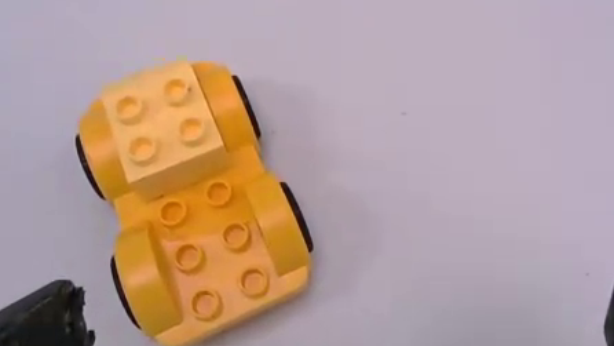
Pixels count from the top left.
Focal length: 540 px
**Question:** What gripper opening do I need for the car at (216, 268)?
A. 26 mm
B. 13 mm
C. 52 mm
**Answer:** C.

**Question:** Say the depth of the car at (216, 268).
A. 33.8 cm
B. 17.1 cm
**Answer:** B.

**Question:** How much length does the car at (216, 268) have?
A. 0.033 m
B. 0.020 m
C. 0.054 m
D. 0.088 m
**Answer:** D.

